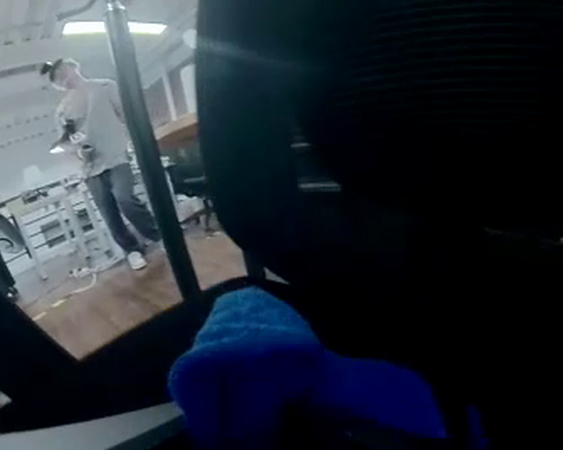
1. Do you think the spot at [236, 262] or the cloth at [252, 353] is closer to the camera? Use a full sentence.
Out of the spot at [236, 262] and the cloth at [252, 353], closest to the camera is the cloth at [252, 353].
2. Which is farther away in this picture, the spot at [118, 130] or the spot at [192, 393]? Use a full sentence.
Between the spot at [118, 130] and the spot at [192, 393], the more distant from the lens is the spot at [118, 130].
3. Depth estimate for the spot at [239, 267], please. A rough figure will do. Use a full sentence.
In camera coordinates, the spot at [239, 267] has a depth of 1298 millimeters.
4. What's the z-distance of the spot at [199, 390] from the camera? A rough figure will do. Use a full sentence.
Seen from the camera, the spot at [199, 390] lies at a depth of 65 millimeters.
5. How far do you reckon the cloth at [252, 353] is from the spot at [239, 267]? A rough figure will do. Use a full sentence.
The estimated distance from the spot at [239, 267] to the cloth at [252, 353] is 1258 millimeters.
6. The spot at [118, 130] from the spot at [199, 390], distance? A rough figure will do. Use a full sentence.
In the real scene, the spot at [118, 130] and the spot at [199, 390] are separated by 1852 millimeters, point to point.
